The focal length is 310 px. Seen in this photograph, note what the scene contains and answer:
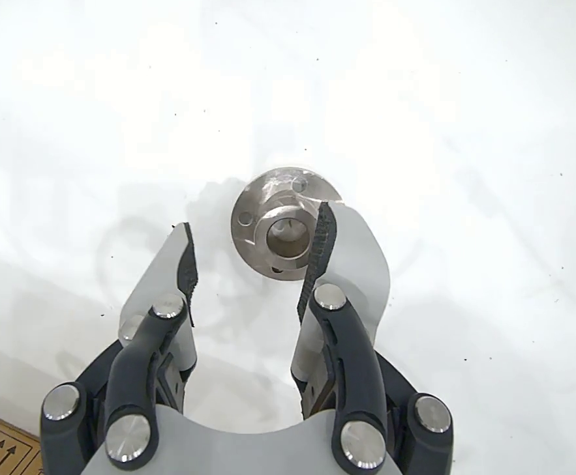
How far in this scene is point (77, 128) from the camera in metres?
0.151

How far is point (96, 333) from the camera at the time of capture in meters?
0.181

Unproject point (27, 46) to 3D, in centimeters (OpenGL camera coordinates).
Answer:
(-13.6, 10.0, -14.0)

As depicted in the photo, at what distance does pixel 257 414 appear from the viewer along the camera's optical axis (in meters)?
0.193

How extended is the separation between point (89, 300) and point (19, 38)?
0.486ft

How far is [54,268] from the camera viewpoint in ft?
0.559

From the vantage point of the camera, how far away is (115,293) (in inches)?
6.86

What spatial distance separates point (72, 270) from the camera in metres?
0.171

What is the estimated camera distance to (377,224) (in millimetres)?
163

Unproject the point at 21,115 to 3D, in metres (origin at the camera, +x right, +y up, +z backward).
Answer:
(-0.145, 0.066, -0.149)

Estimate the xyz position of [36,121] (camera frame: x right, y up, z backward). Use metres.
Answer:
(-0.136, 0.062, -0.150)

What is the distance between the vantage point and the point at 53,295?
0.574ft

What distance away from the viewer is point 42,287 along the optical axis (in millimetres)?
174
